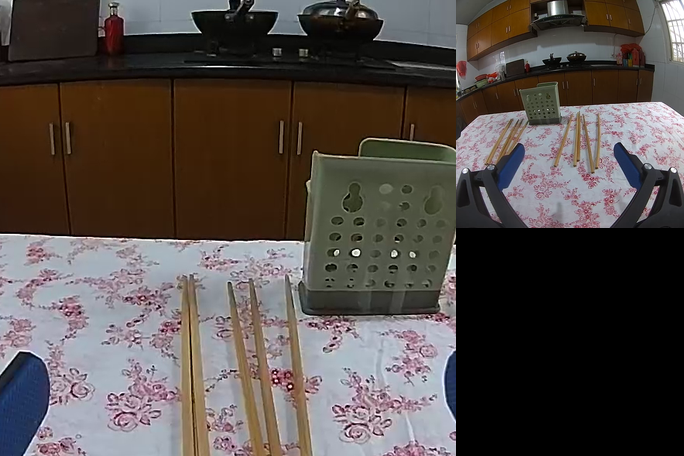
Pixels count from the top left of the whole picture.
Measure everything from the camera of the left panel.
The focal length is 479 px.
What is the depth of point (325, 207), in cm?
36.6
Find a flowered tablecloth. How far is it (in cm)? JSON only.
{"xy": [64, 333], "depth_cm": 35.9}
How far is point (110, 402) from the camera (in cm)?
29.0
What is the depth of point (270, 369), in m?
0.33
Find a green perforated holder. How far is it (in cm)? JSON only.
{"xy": [378, 233], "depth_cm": 37.5}
